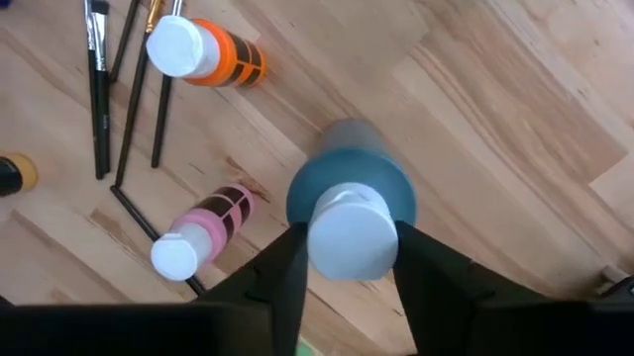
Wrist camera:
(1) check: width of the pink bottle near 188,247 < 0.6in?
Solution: nope
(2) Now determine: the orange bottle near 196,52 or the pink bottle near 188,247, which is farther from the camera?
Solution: The pink bottle is further away.
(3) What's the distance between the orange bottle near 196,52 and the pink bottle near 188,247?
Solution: Close to 9.9cm.
